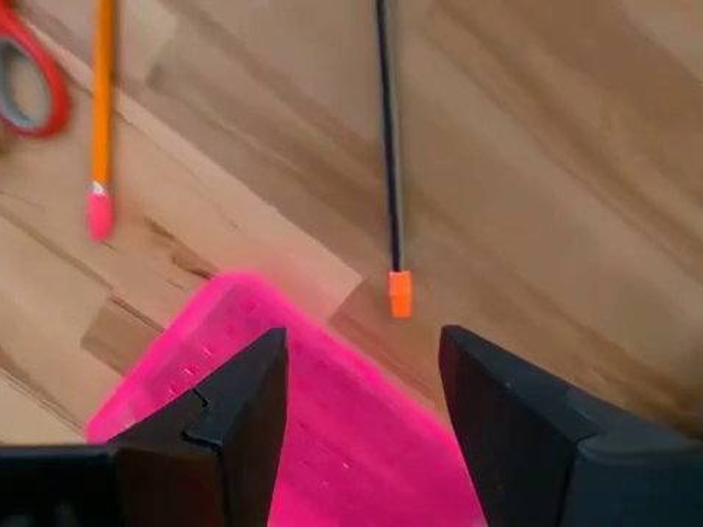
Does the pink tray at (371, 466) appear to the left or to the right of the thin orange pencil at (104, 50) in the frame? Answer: right
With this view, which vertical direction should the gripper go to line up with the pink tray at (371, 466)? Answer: down
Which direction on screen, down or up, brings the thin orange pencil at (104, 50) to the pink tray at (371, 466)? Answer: down
